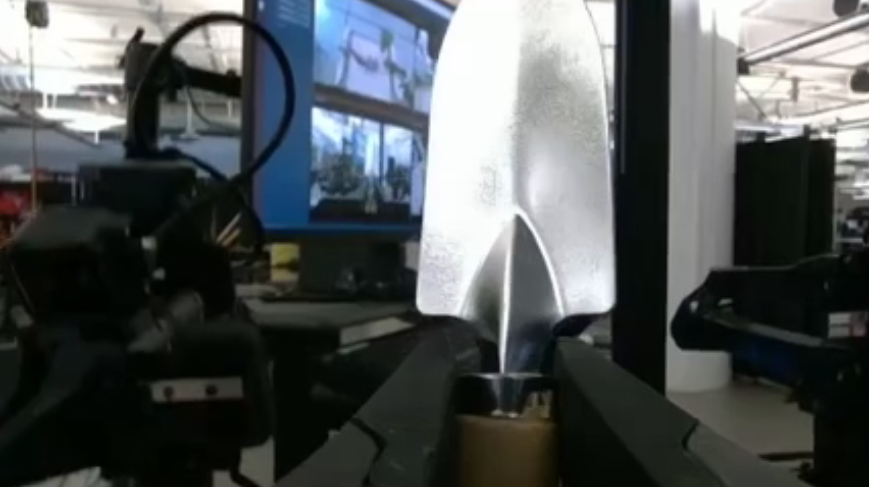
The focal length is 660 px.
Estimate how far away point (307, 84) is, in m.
0.787
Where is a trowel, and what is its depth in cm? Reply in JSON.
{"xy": [517, 243], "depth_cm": 10.4}
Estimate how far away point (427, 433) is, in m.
0.071
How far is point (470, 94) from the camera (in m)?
0.114
